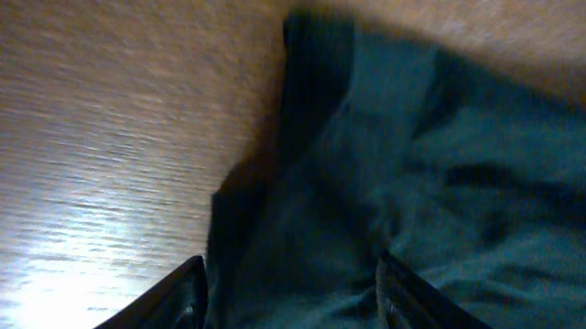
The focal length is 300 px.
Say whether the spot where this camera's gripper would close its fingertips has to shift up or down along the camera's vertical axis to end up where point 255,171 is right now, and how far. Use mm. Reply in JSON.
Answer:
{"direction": "up", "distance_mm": 32}

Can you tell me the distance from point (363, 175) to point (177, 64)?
0.215 feet

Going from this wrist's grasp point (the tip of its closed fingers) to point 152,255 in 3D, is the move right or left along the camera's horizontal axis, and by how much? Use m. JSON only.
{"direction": "left", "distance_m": 0.046}

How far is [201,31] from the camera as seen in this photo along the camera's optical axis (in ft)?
0.253

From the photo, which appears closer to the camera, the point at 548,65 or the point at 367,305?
the point at 548,65

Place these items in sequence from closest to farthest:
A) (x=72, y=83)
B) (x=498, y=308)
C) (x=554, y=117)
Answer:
(x=72, y=83)
(x=554, y=117)
(x=498, y=308)

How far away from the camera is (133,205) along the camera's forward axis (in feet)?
0.301

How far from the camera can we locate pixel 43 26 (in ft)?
0.240

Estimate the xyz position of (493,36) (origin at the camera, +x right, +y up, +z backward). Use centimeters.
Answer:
(5.8, 3.7, -8.4)

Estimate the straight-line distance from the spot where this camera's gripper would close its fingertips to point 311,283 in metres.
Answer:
0.020

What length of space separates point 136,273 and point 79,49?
2.81 inches

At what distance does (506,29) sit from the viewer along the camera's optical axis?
0.084m

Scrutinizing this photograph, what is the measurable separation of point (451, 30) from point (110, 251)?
12.5 centimetres

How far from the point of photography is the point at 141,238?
9.6cm

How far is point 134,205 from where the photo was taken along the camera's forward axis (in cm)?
9.2

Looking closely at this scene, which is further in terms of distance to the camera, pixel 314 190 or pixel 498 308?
pixel 498 308

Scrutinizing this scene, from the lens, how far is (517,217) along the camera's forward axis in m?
0.115

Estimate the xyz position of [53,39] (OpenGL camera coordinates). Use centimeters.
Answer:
(-6.1, 3.2, -7.4)

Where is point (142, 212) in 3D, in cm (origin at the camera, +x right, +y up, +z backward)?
(-4.8, -1.5, -9.3)

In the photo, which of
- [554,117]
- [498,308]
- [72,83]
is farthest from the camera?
[498,308]

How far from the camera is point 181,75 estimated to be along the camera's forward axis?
0.080 meters

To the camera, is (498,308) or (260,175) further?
(498,308)

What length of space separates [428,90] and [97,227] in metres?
0.111

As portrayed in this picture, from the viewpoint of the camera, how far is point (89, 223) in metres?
0.092

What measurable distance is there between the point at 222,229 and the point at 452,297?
105mm

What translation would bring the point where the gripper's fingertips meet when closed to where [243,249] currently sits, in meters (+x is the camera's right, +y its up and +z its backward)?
(-0.017, 0.004, -0.007)
